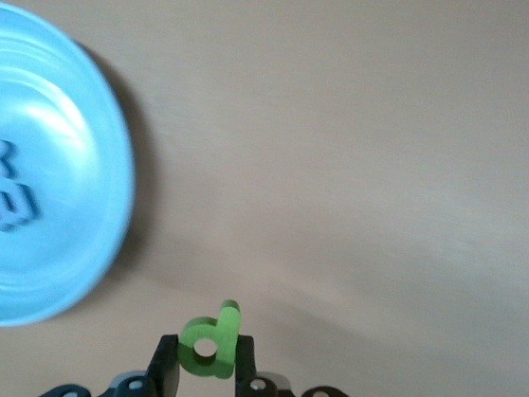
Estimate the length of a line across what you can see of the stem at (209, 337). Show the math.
True size ~ 2.3 cm
Edge pixels: (180, 334), (236, 341)
Apparent size = sqrt((236 - 180)**2 + (341 - 334)**2) = 56 px
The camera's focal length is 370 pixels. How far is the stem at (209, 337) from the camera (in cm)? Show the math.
Distance = focal length * true size / apparent size = 370 * 2.3 / 56 = 15.2 cm
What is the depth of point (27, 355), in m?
0.270
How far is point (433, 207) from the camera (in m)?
0.223
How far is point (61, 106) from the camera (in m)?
0.231
